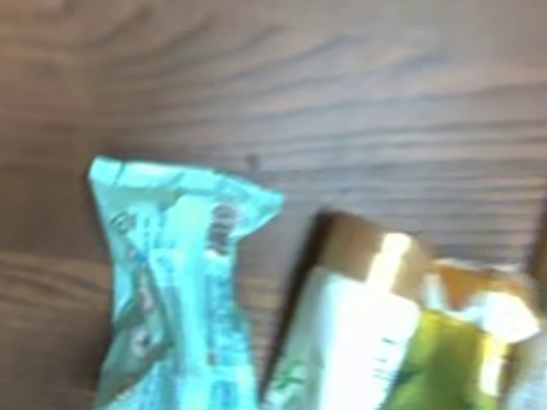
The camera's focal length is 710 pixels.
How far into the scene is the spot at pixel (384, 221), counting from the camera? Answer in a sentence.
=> The camera is separated from the spot at pixel (384, 221) by 0.344 meters.
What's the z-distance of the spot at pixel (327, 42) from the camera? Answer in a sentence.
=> The range from the camera to the spot at pixel (327, 42) is 0.339 meters.
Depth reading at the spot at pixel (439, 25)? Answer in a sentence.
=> As far as I can tell, the spot at pixel (439, 25) is 0.344 meters from the camera.
